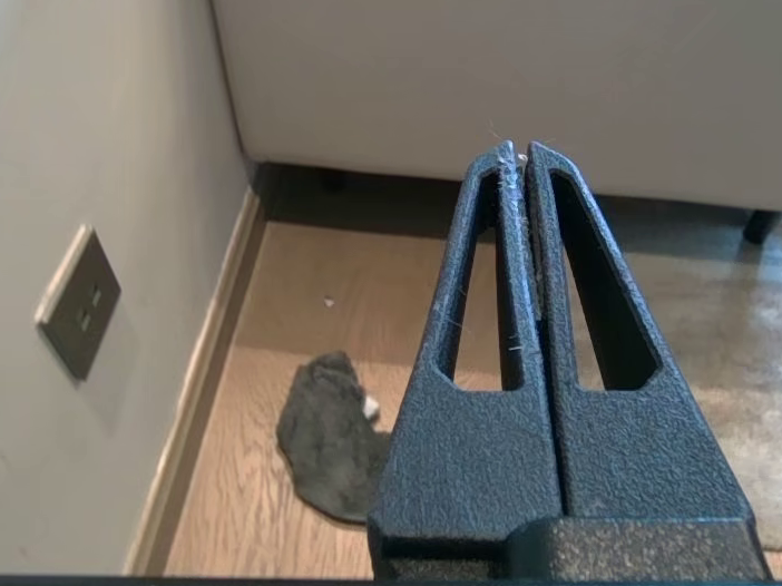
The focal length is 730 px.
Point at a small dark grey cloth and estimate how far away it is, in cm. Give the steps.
Pixel: (331, 443)
Edge pixels: (290, 465), (370, 424)
Size in pixels = sqrt((370 - 290)**2 + (465 - 424)**2) = 90 px
Physical size ~ 9.8 cm
Distance = focal length * physical size / size in pixels = 730 * 9.8 / 90 = 79.5 cm
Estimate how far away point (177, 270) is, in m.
0.745
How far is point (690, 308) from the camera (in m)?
1.018
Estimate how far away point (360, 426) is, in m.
0.831
